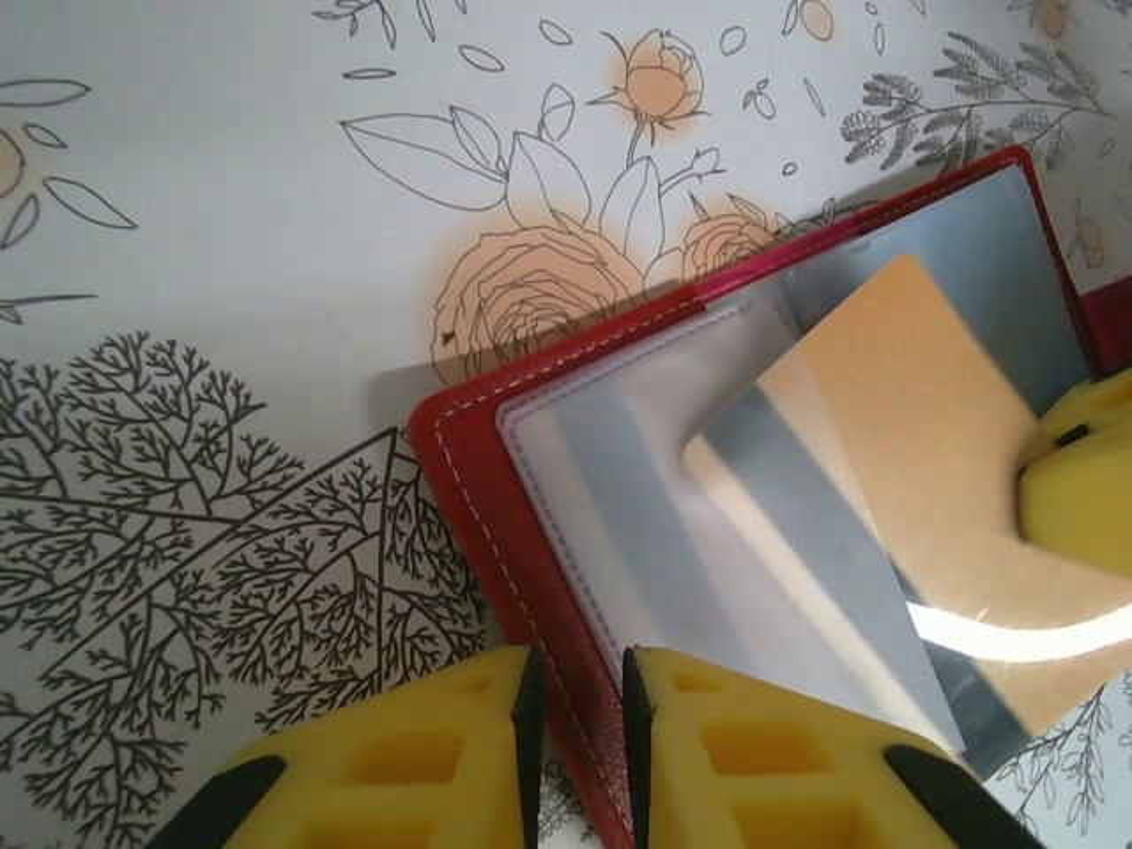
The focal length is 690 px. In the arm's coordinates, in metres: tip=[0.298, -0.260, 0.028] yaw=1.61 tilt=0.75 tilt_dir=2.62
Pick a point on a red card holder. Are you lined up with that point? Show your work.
Red card holder: at (466, 460)
Going straight down, the gripper lands at: (567, 670)
Gap right in the picture ≈ -0.015 m
Gap up in the picture ≈ 0.030 m
Picture right, in the arm's axes = (cos(yaw), sin(yaw)) = (cos(1.61), sin(1.61)) = (-0.039, 0.999)
Picture up, in the arm's axes = (-sin(yaw), cos(yaw)) = (-0.999, -0.039)
Move = gap right × picture right + gap up × picture up = -0.015 × (-0.039, 0.999) + 0.030 × (-0.999, -0.039) = (-0.029, -0.016) m
Target = tip + move = (0.298, -0.260) + (-0.029, -0.016) = (0.269, -0.276) m
Length of the move = √((-0.029)² + (-0.016)²) = 0.033 m
Lined up (within 0.02 m)? 0.033 ≥ 0.02, so no
